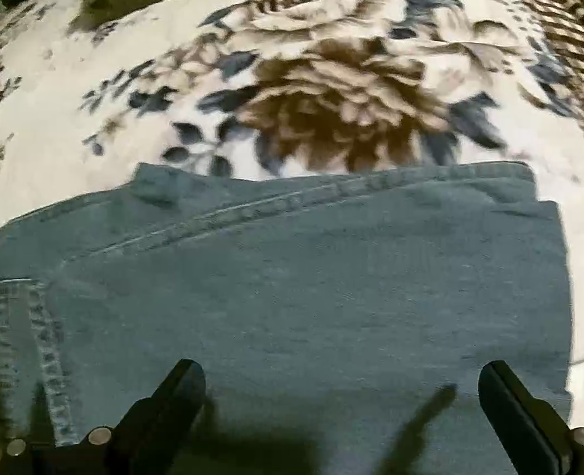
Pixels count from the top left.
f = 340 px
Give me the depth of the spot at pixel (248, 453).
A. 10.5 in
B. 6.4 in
B
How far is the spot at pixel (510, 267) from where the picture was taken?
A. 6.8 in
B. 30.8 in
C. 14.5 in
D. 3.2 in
A
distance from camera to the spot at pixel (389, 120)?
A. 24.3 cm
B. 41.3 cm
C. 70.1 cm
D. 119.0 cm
A
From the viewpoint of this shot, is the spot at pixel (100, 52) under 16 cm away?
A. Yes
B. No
B
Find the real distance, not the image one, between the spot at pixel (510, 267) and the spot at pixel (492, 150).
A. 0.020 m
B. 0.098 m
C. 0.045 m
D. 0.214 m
B
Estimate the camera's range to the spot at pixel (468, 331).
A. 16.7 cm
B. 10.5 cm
A
